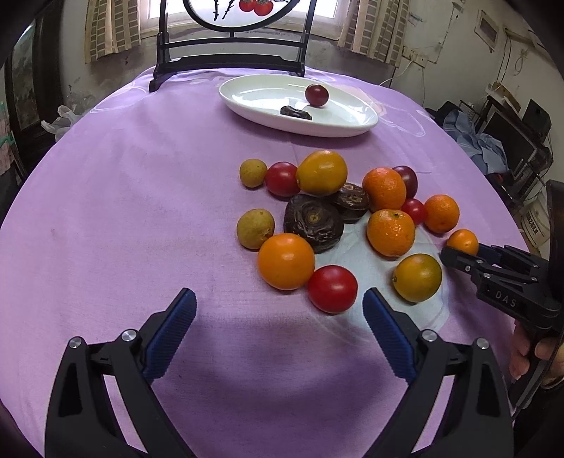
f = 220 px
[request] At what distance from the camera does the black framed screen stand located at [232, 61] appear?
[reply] 39.2 centimetres.
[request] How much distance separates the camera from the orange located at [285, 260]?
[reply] 11.9 centimetres.
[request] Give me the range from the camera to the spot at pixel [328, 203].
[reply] 16.7 centimetres.
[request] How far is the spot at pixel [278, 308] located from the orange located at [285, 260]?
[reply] 3.5 centimetres.
